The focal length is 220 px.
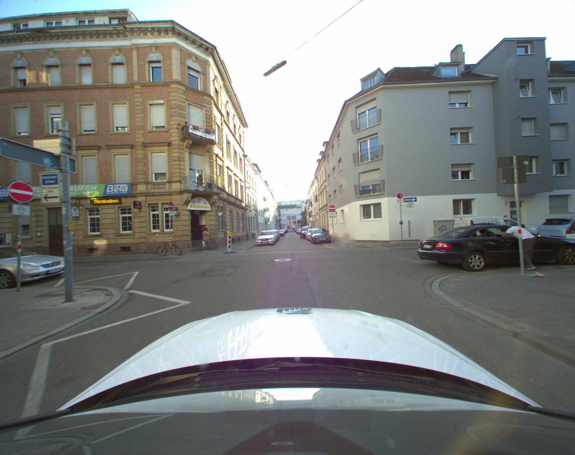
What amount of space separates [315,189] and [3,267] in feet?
144

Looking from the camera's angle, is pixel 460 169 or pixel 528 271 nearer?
pixel 528 271

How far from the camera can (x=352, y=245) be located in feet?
52.4

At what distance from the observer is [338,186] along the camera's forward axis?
23704mm

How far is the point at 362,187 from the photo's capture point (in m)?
17.4

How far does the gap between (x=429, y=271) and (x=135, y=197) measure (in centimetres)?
1893

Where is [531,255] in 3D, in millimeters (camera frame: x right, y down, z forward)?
(7307, 879, 6558)

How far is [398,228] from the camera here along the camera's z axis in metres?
15.6

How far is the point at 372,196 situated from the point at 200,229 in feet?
47.6

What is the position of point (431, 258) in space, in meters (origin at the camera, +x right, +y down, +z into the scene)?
(4.73, 1.06, 7.25)

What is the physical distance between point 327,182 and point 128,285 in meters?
27.3

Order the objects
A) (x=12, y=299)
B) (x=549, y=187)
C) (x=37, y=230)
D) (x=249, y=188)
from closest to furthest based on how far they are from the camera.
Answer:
(x=12, y=299), (x=549, y=187), (x=37, y=230), (x=249, y=188)

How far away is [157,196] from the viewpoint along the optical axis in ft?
52.9

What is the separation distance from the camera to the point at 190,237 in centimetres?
1661

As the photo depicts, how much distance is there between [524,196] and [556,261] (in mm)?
13561

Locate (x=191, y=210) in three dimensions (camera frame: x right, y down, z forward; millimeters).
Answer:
(-7871, -1174, 16855)

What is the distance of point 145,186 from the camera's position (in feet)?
52.8

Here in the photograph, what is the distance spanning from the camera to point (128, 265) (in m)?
10.8

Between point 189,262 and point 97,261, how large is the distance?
8.10 m

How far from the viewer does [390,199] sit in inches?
631

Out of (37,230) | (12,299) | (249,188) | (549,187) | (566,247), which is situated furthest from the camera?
(249,188)

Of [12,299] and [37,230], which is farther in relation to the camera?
[37,230]

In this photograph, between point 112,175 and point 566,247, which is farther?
point 112,175
